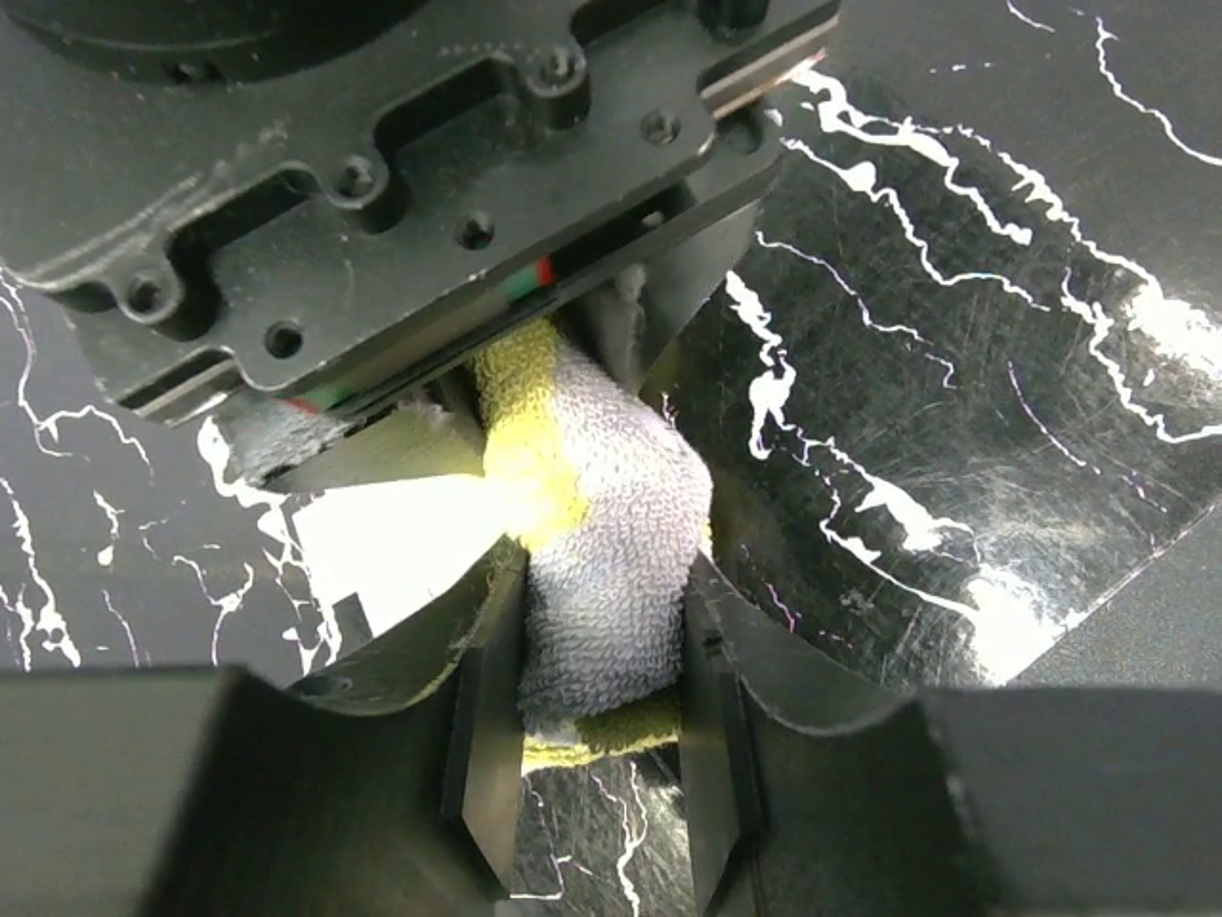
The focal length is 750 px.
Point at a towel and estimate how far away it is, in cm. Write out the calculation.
Location: (604, 488)
Opposite edges: (580, 349), (637, 750)
Apparent size = √((637 - 580)² + (750 - 349)²) = 405 px
Actual size ≈ 7.3 cm
Depth = focal length × actual size / apparent size = 750 × 7.3 / 405 = 13.5 cm
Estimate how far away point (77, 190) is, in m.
0.065
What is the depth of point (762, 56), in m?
0.075
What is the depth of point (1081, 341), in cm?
15.5
